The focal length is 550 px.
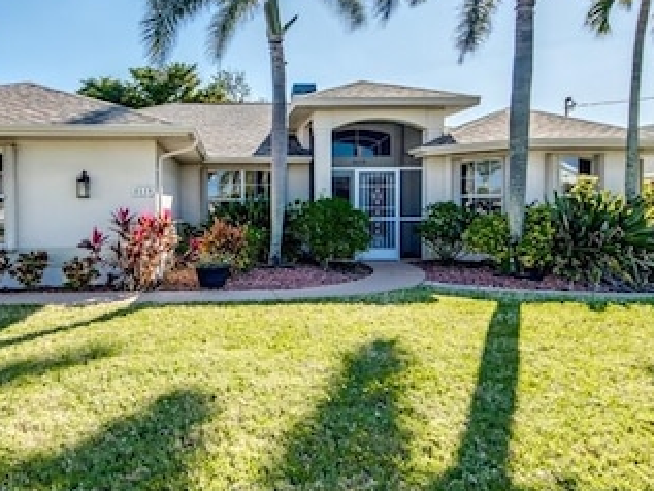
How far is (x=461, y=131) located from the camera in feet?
54.5

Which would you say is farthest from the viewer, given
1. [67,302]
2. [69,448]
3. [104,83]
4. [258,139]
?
[104,83]

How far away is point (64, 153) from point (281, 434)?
826 cm

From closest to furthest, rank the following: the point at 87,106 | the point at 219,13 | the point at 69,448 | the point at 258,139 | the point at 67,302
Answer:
the point at 69,448 < the point at 67,302 < the point at 87,106 < the point at 219,13 < the point at 258,139

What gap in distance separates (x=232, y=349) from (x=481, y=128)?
1210cm

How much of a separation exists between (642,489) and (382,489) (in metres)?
1.79

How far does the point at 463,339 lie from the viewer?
769 centimetres

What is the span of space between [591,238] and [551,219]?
2.61 feet

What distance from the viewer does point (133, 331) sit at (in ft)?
24.5

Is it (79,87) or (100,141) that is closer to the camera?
(100,141)

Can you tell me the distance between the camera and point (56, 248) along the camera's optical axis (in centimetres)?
1046

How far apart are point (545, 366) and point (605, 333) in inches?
83.2

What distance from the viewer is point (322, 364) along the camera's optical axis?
6.44 meters

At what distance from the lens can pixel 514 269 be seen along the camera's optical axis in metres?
12.8

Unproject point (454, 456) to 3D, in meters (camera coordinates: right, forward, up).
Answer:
(0.92, 4.48, -1.60)

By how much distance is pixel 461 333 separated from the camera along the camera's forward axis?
26.3 feet

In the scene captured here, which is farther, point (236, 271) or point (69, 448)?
point (236, 271)

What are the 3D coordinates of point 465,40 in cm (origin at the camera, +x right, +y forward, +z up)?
(345, 1459, 536)

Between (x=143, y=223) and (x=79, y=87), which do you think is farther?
(x=79, y=87)

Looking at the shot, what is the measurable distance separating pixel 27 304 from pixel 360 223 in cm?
771

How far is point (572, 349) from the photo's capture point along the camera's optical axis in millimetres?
7479

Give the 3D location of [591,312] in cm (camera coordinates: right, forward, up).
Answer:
(412, 965, -103)

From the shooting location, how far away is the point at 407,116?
50.7ft
